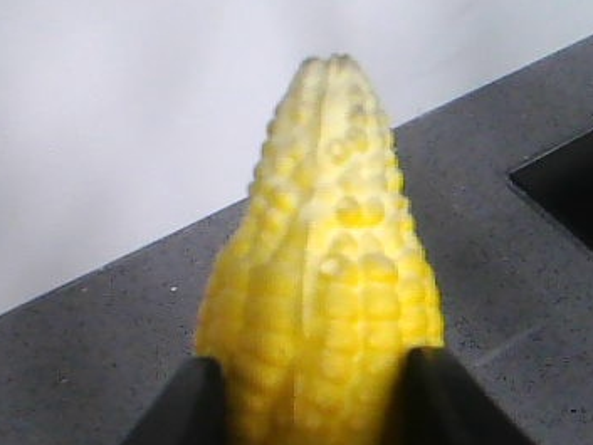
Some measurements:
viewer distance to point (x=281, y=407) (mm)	102
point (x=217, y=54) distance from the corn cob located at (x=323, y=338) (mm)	489
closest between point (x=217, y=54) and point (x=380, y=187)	point (x=380, y=187)
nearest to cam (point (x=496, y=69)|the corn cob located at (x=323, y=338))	corn cob located at (x=323, y=338)
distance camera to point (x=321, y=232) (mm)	109
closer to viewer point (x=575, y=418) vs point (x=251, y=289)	point (x=251, y=289)
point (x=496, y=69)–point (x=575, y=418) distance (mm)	353
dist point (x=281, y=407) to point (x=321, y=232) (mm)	23
